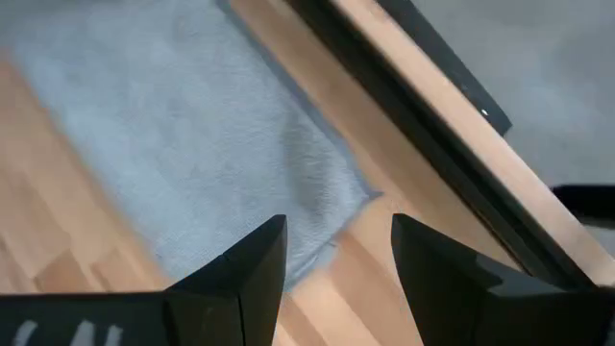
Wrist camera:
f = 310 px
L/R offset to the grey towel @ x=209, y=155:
Left: 83 mm.
